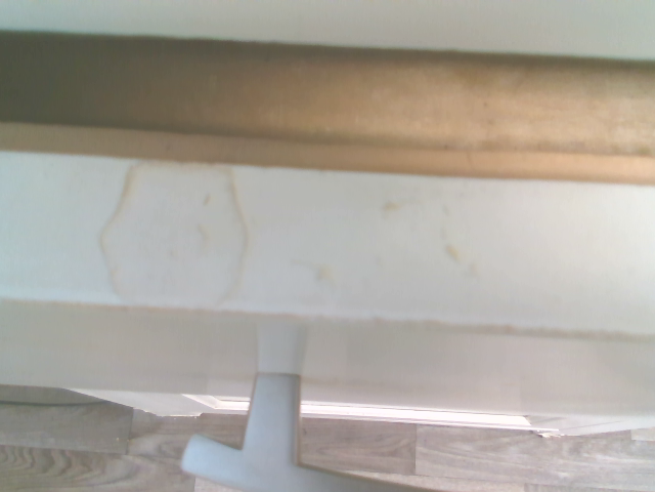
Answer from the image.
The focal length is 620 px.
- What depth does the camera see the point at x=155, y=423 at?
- Looks like 88.1 centimetres.
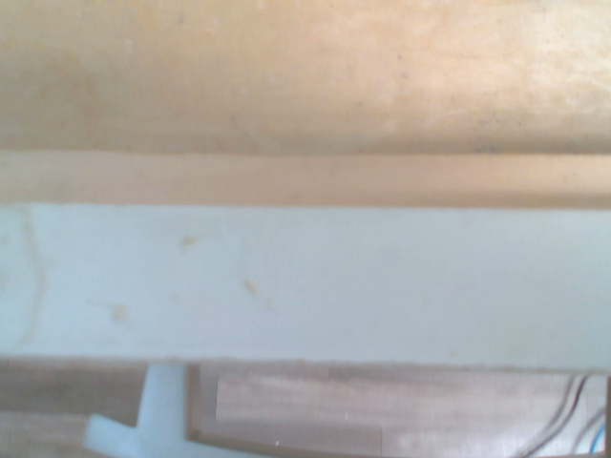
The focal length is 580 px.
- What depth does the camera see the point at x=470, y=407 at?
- Looks like 87.0 centimetres.
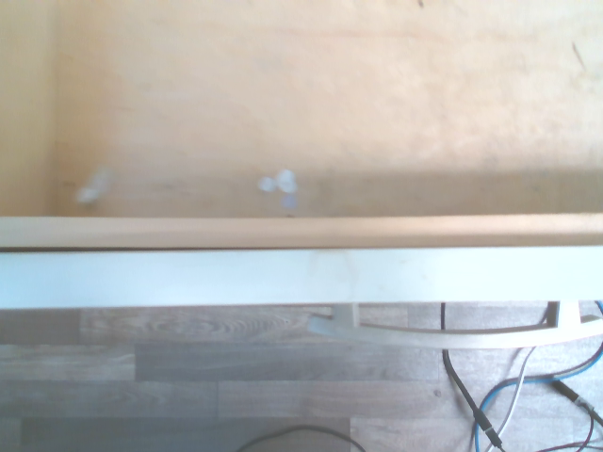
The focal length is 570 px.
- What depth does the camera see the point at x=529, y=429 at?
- Looks like 103.4 centimetres.
